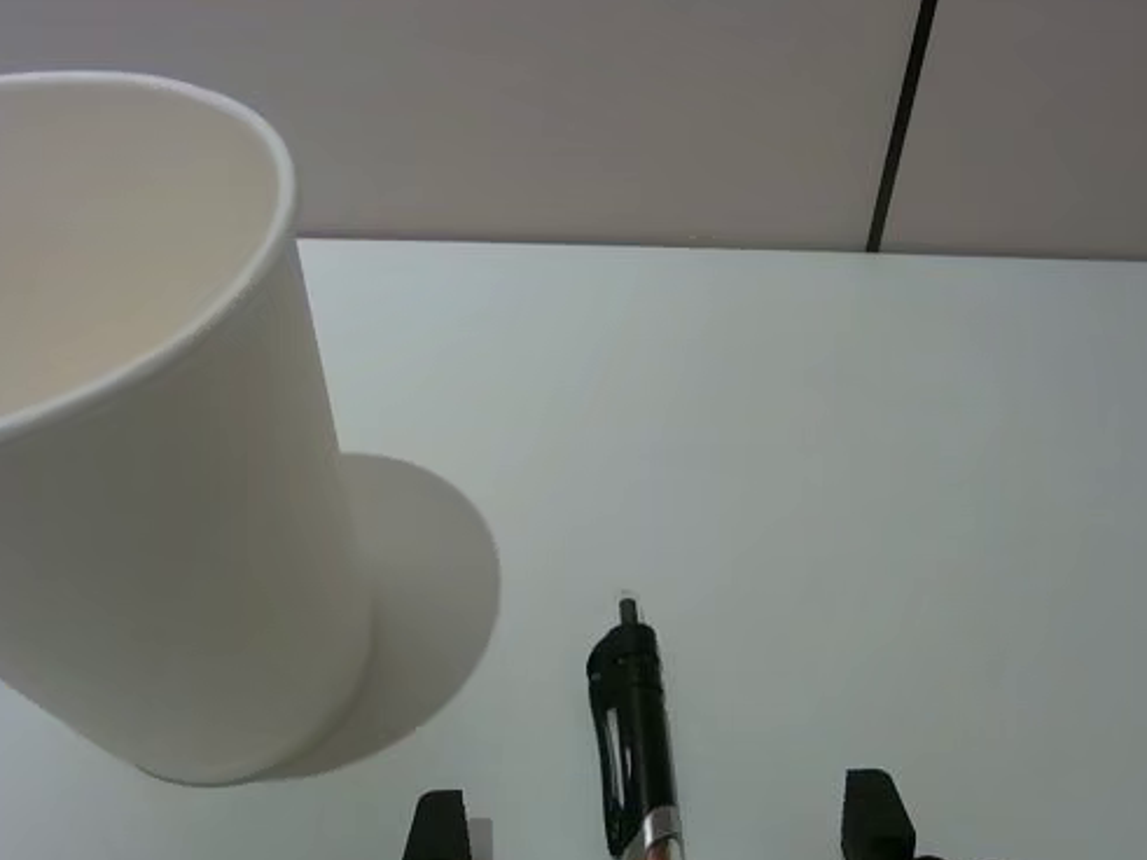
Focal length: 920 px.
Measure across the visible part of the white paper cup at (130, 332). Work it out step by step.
Actual span ≈ 12.3 cm
Opposite edges: (130, 75), (130, 760)
Span in pixels = 760 - 75 = 685 px
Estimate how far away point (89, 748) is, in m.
0.21
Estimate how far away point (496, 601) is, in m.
0.22
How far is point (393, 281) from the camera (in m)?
0.30
